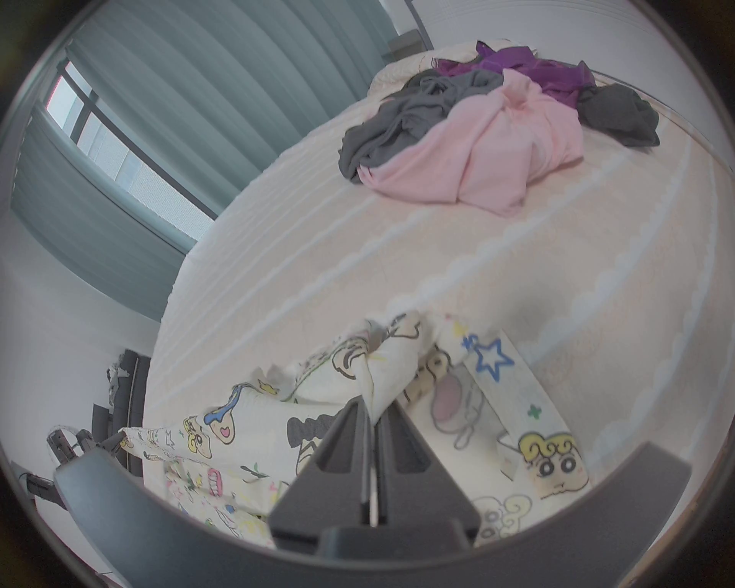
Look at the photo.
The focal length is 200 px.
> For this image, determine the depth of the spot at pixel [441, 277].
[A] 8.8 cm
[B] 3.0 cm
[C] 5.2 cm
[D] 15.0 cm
D
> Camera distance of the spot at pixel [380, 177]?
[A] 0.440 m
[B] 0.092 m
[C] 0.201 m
C
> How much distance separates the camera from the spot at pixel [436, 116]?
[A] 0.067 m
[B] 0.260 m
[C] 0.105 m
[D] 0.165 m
D
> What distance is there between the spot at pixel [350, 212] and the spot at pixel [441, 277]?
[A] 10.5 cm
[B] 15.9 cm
B
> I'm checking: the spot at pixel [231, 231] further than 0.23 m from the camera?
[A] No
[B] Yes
B
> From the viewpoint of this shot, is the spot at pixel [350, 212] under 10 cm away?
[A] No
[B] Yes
A
